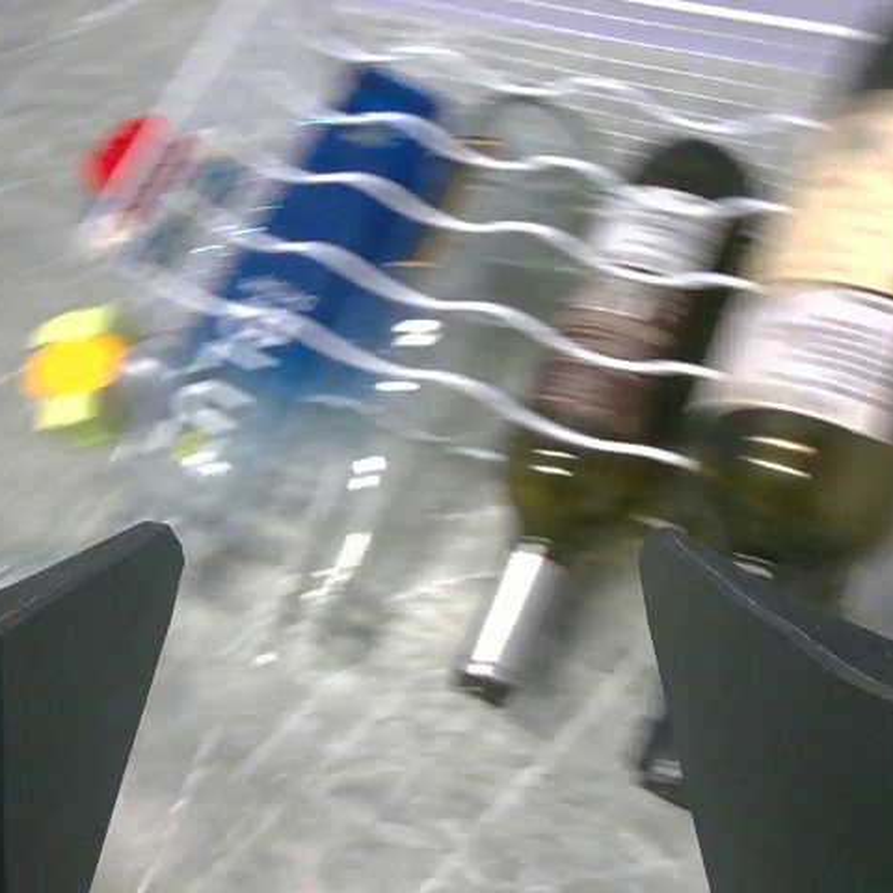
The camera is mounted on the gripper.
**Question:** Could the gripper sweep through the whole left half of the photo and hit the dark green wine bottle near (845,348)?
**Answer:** no

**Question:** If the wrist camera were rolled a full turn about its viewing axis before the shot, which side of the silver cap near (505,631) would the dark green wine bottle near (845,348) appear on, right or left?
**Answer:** right

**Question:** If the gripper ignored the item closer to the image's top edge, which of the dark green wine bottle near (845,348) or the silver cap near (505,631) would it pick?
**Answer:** the silver cap

